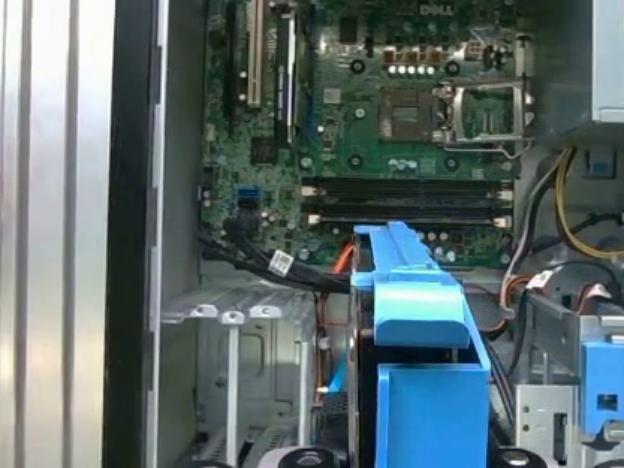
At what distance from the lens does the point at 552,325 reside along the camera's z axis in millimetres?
354

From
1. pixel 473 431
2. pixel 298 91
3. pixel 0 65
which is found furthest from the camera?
pixel 0 65

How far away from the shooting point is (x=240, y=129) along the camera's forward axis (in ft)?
1.539

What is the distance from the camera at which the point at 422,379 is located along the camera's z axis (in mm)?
109

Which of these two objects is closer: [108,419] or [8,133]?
[108,419]

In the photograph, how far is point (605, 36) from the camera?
305 mm

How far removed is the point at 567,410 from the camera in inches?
12.27

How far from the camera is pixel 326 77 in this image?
1.514ft

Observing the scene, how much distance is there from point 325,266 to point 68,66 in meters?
0.272

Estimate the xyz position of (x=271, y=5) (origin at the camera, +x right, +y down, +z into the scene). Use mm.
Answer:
(-31, -178, 453)

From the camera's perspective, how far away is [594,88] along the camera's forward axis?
1.008 feet

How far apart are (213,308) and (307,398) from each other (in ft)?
0.267

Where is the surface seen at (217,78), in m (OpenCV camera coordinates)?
(-0.074, -0.123, 0.469)

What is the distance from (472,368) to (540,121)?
0.340m

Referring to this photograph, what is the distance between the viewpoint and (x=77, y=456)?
0.513 meters

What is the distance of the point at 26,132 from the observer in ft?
1.663

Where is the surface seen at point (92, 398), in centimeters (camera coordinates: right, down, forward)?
(-17.8, 13.3, 51.0)

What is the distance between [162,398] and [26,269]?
18.9cm

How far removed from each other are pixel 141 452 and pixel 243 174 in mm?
219

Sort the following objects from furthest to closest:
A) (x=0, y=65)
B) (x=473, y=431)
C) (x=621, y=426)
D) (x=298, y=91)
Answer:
(x=0, y=65), (x=298, y=91), (x=621, y=426), (x=473, y=431)

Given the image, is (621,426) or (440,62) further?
(440,62)

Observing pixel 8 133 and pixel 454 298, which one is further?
pixel 8 133

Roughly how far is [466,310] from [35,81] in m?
0.492
